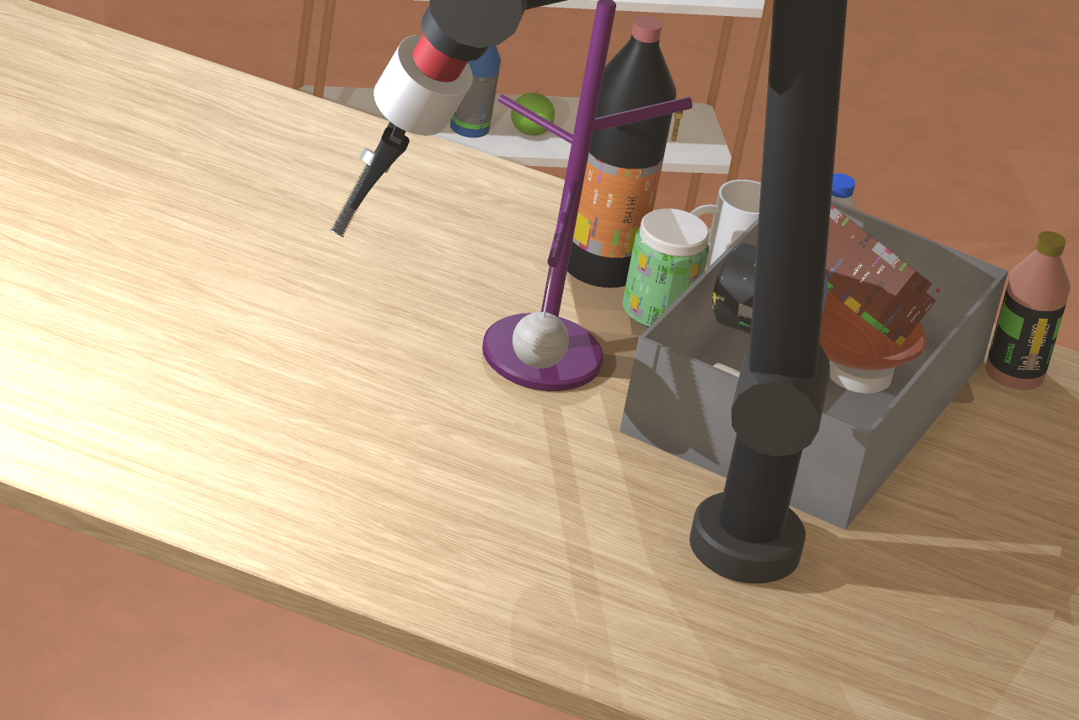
[INFO] sensor-to-ball at pixel (540, 340) distance: 3.50 meters
[INFO] the jar at pixel (663, 262) depth (from camera): 3.76 meters
[INFO] measured distance the bottle at pixel (1030, 316) to the jar at pixel (663, 262): 0.40 meters
[INFO] depth reading for the box at pixel (875, 280): 3.70 meters
[INFO] the spot at pixel (824, 471) camera range: 3.55 meters
[INFO] line length the spot at pixel (963, 292) to the spot at pixel (725, 243): 0.27 meters
[INFO] camera range to the spot at pixel (849, 317): 3.83 meters
[INFO] the spot at pixel (924, 226)-the bottle at pixel (1030, 316) closer to camera: the bottle at pixel (1030, 316)
